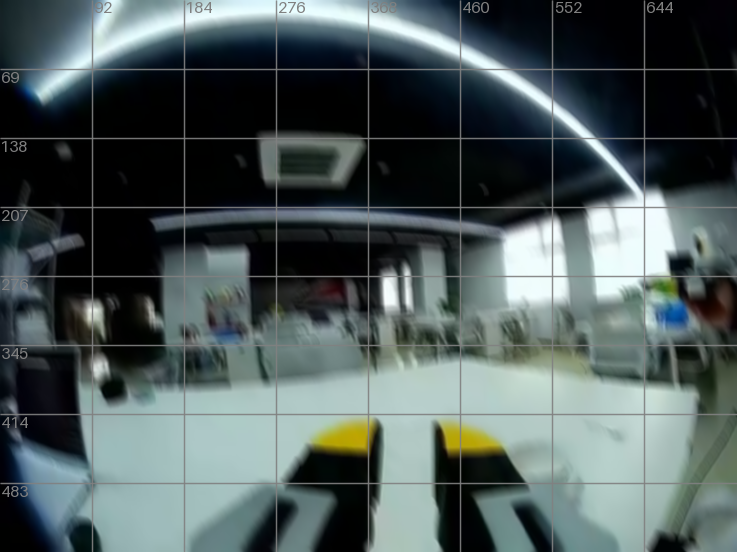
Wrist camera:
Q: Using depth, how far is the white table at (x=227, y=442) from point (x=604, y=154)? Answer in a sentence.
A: The distance separating the white table at (x=227, y=442) and point (x=604, y=154) is roughly 3.67 metres.
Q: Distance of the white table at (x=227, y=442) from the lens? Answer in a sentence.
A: The white table at (x=227, y=442) has a depth from the camera of 0.48 metres.
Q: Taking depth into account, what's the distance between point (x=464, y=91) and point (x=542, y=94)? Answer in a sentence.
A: The real-world distance between point (x=464, y=91) and point (x=542, y=94) is approximately 0.64 metres.
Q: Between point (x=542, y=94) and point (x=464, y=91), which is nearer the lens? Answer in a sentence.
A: In the comparison between point (x=464, y=91) and point (x=542, y=94), the closer to the camera is point (x=542, y=94).
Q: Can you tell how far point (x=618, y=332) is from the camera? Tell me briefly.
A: Point (x=618, y=332) lies at roughly 1.22 metres from the camera.
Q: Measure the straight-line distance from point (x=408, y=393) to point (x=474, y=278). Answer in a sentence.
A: Measured point to point, point (x=408, y=393) and point (x=474, y=278) are 6.15 metres apart.
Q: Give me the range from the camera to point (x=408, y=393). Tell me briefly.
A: In camera coordinates, point (x=408, y=393) has a depth of 0.82 metres.
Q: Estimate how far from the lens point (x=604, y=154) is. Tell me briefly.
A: By my estimate, point (x=604, y=154) is 1.89 metres from the camera.
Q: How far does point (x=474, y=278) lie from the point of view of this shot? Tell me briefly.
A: Point (x=474, y=278) lies at roughly 6.41 metres from the camera.
